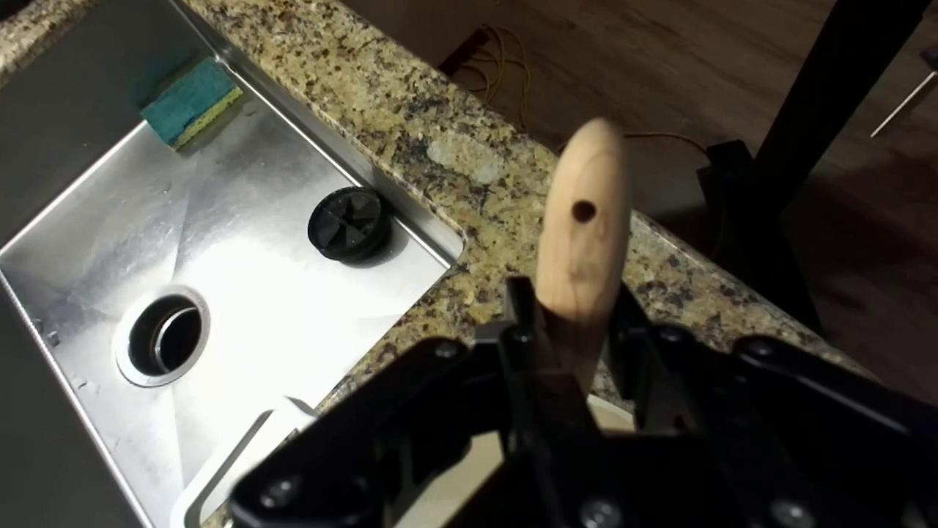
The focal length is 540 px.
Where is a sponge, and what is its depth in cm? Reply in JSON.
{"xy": [203, 92], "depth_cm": 66.3}
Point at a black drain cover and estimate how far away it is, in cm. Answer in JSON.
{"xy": [349, 221], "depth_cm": 55.6}
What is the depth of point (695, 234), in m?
1.20
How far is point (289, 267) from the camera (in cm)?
58.6
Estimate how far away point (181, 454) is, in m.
0.53
